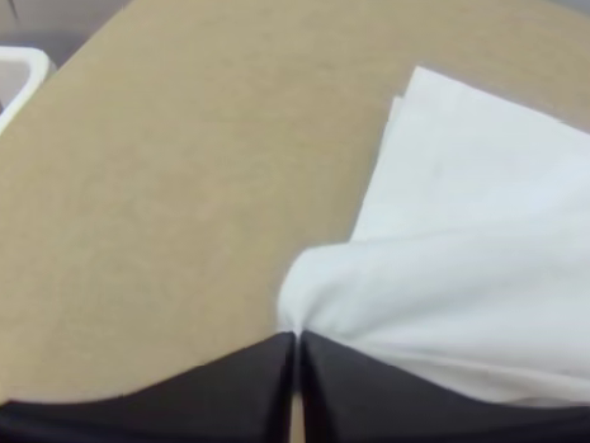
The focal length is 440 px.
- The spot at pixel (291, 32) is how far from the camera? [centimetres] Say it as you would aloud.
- Twenty-eight centimetres
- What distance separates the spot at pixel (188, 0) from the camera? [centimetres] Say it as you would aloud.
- Thirty-one centimetres
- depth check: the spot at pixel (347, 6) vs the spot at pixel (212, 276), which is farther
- The spot at pixel (347, 6)
